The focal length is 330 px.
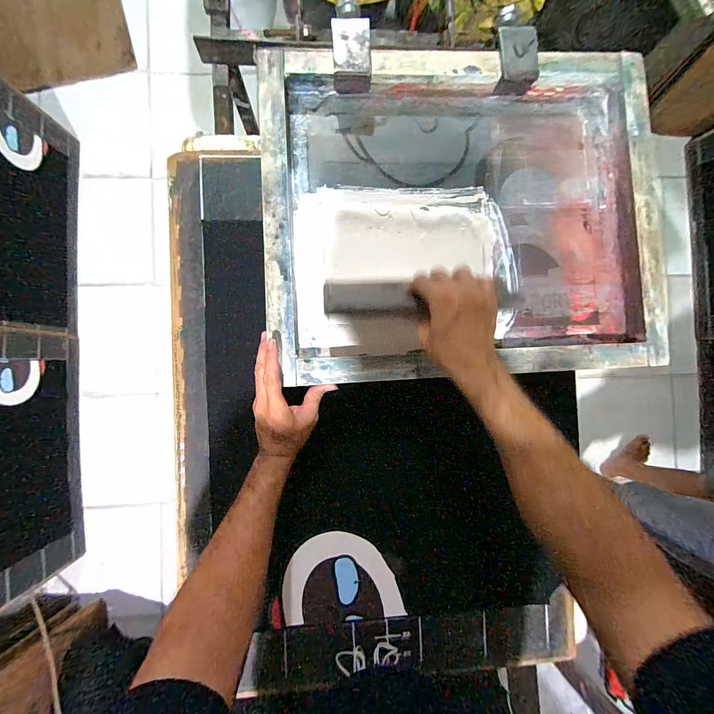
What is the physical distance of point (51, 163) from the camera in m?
1.112

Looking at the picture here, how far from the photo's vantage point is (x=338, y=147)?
19.27 inches

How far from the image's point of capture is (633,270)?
48.6 centimetres

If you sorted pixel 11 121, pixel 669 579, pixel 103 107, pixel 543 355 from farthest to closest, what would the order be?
pixel 103 107 > pixel 11 121 > pixel 543 355 > pixel 669 579

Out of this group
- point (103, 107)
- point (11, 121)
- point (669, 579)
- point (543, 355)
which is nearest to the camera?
point (669, 579)

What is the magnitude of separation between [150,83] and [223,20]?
3.404 ft

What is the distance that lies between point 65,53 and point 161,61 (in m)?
0.334

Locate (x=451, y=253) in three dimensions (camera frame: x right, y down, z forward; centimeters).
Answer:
(14.3, -15.6, 49.6)

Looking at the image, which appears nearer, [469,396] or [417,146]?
[469,396]

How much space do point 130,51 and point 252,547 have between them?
181.4 centimetres

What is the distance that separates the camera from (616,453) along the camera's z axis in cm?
130.6

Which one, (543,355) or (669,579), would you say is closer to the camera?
(669,579)

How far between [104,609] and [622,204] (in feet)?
5.983

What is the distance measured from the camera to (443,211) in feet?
1.635

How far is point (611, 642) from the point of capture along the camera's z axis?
0.903 feet

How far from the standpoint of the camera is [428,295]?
1.208 ft

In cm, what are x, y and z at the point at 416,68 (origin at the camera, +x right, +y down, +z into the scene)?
(8.6, -41.5, 47.2)

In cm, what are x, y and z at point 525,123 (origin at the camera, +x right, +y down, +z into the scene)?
(26.4, -36.6, 51.5)

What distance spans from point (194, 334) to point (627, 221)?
662 millimetres

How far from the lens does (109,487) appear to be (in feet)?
4.377

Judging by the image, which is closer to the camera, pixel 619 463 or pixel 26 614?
pixel 26 614

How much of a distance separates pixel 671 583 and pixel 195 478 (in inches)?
20.95

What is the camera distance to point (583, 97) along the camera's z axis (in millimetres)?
516
